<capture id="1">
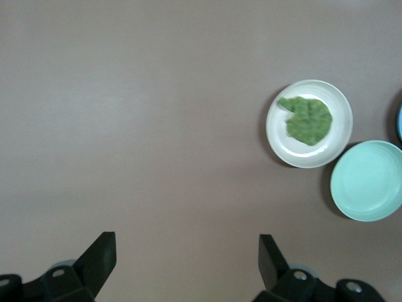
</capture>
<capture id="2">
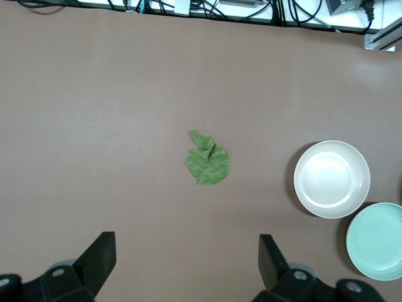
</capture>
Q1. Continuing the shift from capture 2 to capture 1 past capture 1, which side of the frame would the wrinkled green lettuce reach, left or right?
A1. right

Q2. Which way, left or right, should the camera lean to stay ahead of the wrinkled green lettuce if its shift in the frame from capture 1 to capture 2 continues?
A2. left

